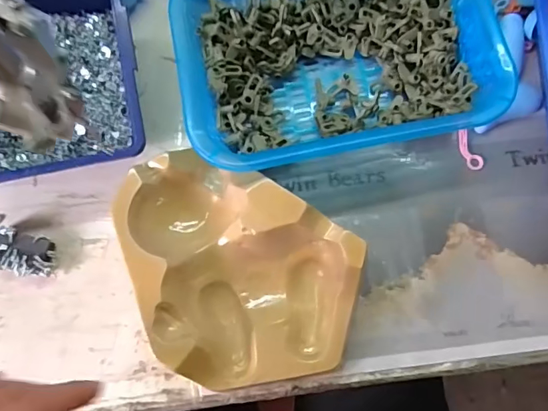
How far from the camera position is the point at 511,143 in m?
0.390

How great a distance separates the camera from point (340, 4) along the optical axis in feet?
1.303

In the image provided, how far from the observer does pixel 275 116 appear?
40.2 cm

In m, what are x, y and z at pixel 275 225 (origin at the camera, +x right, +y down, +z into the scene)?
(0.002, 0.014, 0.323)

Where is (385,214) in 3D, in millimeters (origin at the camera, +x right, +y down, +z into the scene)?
(92, 7, 377)

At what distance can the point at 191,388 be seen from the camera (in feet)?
1.172

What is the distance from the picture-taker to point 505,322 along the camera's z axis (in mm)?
356

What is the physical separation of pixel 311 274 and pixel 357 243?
5.0 cm

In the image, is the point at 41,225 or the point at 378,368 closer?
the point at 378,368

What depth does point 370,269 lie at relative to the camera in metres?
0.374

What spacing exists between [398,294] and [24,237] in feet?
0.990

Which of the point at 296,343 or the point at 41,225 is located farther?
the point at 41,225

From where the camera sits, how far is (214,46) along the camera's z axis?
387mm

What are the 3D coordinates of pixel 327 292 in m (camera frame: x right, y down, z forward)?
(0.040, 0.064, 0.342)

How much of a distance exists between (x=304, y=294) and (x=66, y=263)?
0.196m

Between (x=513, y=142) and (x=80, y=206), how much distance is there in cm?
37.5

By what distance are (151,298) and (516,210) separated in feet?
0.979

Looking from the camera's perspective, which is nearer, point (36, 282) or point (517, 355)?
point (517, 355)

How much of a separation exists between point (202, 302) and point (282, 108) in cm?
17.8

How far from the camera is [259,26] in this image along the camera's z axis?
1.306 ft

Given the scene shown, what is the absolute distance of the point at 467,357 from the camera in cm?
35.1
